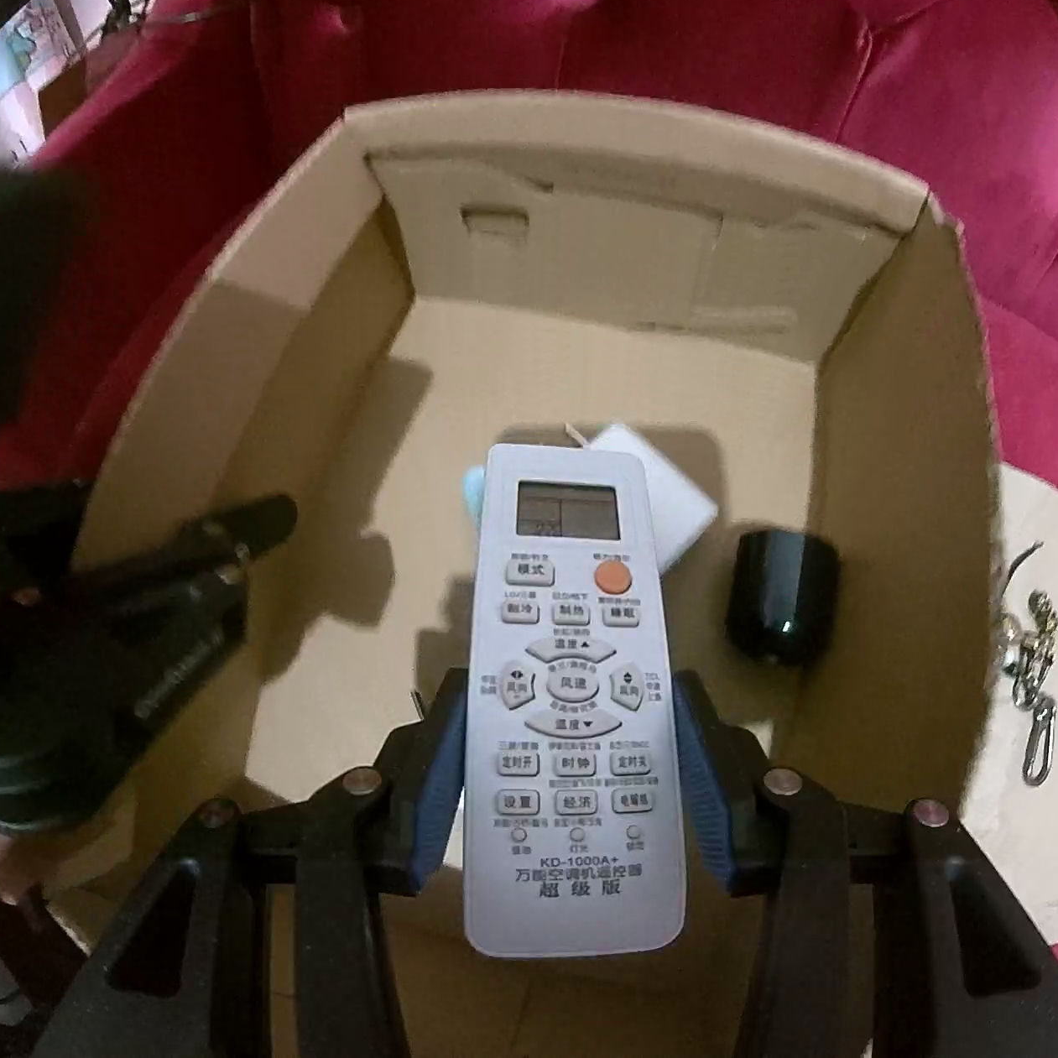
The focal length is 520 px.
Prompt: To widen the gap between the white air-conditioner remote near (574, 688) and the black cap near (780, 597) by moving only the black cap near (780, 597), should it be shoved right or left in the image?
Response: Right.

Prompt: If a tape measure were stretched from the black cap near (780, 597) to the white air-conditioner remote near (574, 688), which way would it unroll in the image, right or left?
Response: Left.

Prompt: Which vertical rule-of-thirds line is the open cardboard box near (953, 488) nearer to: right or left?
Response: Right.

